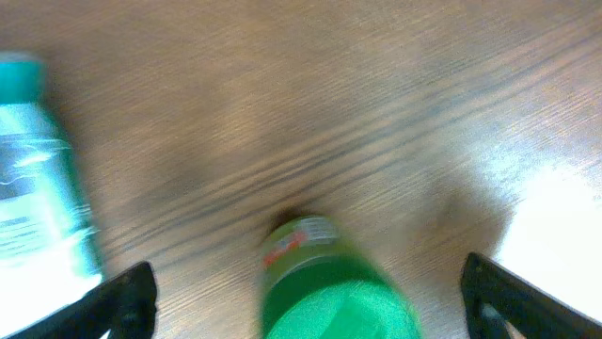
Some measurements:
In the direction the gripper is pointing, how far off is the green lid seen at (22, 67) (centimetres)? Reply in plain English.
The along-axis distance from the fingertips to the green lid seen at (22, 67) works out to 8.8 centimetres.
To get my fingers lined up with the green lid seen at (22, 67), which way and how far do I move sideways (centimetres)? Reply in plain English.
The arm's lateral step to align the jaws with the green lid seen at (22, 67) is 14.0 centimetres left.
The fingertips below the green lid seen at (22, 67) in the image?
Yes.
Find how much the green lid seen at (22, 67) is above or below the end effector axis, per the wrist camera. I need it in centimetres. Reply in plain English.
In the end effector frame, the vertical misalignment between the approach axis and the green lid seen at (22, 67) is 5.2 centimetres up.
